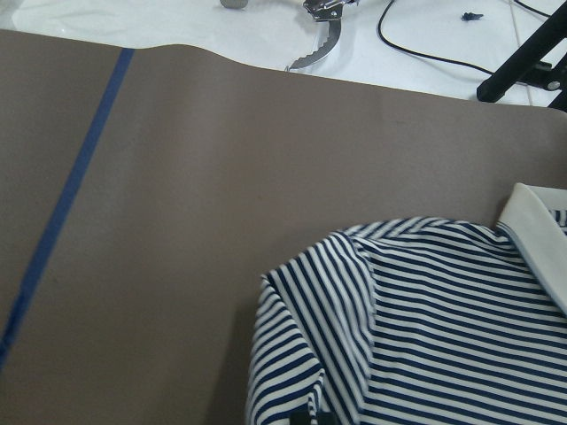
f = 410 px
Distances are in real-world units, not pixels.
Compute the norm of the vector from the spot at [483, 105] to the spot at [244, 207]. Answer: It comes to 210 millimeters.
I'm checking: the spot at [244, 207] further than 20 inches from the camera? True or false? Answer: False
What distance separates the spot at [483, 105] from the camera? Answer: Close to 328 millimeters.
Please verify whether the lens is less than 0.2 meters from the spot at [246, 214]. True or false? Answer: False
